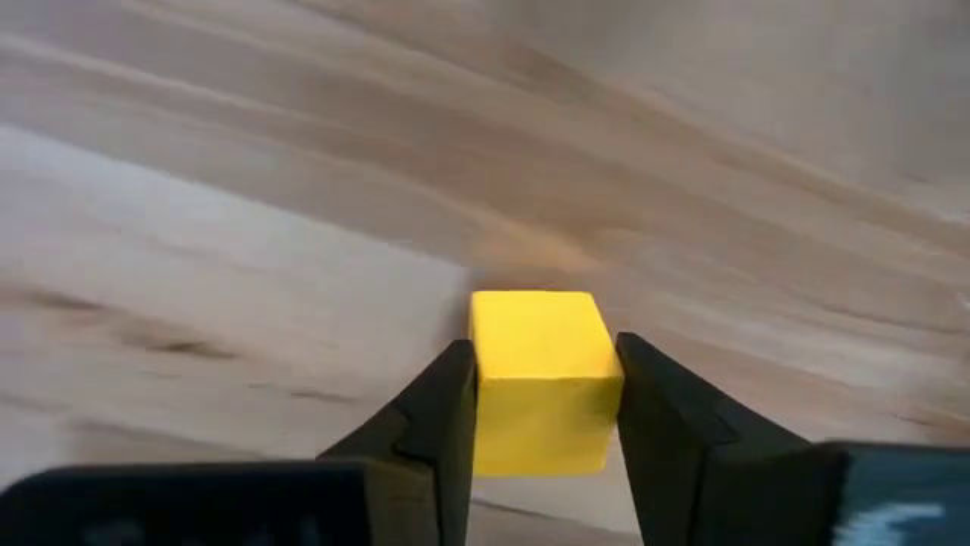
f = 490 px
To pick up the yellow cube near (550, 372), how wide is it across?
Answer: Roughly 2.7 cm
Length of the yellow cube near (550, 372) (longest side)?
Answer: Roughly 4.0 cm
